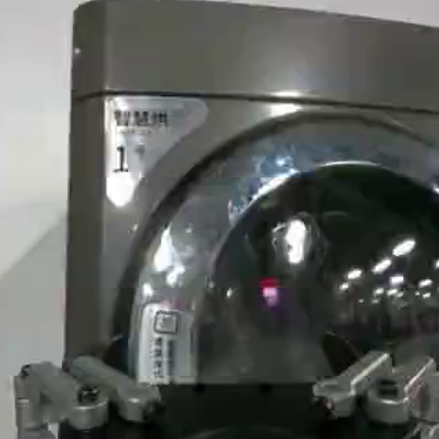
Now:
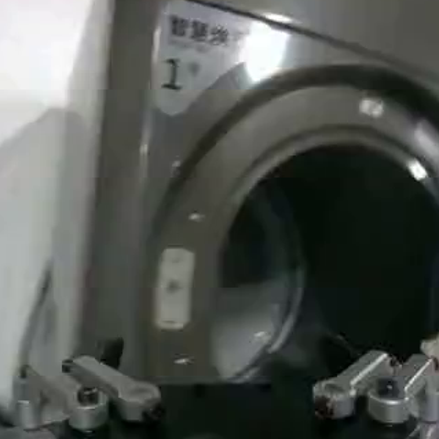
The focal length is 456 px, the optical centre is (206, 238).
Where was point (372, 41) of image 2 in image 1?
[317, 92]
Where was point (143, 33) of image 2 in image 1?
[95, 131]
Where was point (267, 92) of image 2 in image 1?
[214, 158]
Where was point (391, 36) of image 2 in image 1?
[337, 83]
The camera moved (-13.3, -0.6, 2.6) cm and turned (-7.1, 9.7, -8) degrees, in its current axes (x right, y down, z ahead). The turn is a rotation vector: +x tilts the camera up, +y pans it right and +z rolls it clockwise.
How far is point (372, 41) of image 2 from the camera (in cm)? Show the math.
In image 1: (317, 92)
Lens distortion: small
Without the rotation = (317, 92) rotated by (7.1, -9.7, 8) degrees = (264, 45)
Parallax in x = 264 − 372 = -108 px
Pixels from centre = 264 − 206 = 58 px
Depth = (focal length × move right − pixels from centre × move ahead) ÷ parallax = (456 × (-13.3) − 58 × 2.6) ÷ (-108) = (-6064.8 − 150.8) ÷ (-108) = -6215.6 ÷ (-108) = 57.6 cm
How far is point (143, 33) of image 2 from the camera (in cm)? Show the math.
In image 1: (95, 131)
Lens distortion: small
Without the rotation = (95, 131) rotated by (7.1, -9.7, 8) degrees = (25, 39)
Parallax in x = 25 − 143 = -118 px
Pixels from centre = 25 − 206 = -181 px
Depth = (focal length × move right − pixels from centre × move ahead) ÷ parallax = (456 × (-13.3) − (-181) × 2.6) ÷ (-118) = (-6064.8 − (-470.6)) ÷ (-118) = -5594.2 ÷ (-118) = 47.4 cm
